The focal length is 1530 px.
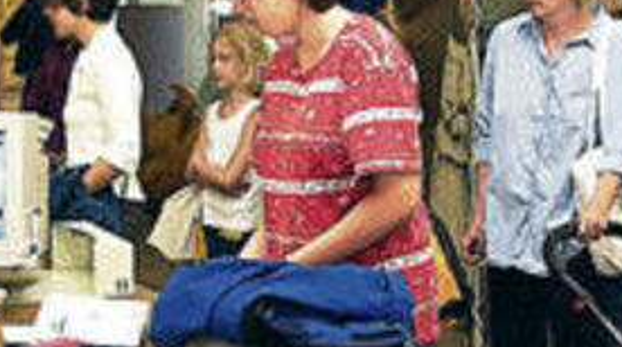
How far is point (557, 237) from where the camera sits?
354cm

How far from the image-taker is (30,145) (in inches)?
126

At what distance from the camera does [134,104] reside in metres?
4.44

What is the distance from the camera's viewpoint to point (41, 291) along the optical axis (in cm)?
329

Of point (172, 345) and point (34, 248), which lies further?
point (34, 248)

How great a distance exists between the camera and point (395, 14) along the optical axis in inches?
260

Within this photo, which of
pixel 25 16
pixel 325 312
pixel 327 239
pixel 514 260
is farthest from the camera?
pixel 25 16

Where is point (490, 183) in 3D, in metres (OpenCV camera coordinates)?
(0.49, 0.03, 4.27)

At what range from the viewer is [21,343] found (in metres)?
2.75

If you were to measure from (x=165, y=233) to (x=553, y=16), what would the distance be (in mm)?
1619

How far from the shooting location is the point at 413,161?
275cm

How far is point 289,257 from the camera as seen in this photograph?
284cm

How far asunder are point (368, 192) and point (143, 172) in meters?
5.78

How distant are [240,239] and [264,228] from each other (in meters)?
1.75

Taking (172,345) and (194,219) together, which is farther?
(194,219)

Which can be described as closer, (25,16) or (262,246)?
(262,246)

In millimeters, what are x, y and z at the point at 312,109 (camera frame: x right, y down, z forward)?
(2, -118, 2810)

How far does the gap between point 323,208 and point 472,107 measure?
338 cm

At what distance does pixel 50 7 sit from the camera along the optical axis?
15.8 ft

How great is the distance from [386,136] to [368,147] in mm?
37

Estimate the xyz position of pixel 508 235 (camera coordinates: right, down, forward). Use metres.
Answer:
(0.53, 0.17, 4.18)

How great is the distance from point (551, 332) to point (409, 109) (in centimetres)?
178

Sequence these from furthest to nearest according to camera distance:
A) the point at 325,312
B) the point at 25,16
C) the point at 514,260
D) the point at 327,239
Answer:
the point at 25,16, the point at 514,260, the point at 327,239, the point at 325,312
